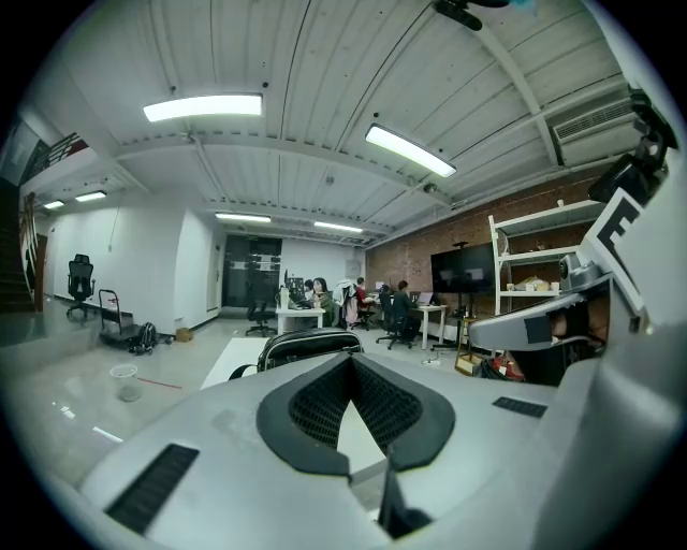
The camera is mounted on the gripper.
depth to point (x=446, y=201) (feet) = 8.6
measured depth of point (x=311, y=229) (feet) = 14.5
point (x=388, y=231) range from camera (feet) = 14.6
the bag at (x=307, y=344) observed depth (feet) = 1.1
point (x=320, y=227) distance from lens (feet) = 14.8
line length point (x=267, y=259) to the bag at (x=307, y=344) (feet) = 15.7
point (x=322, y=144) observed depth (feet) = 5.7
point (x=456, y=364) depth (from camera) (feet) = 5.5
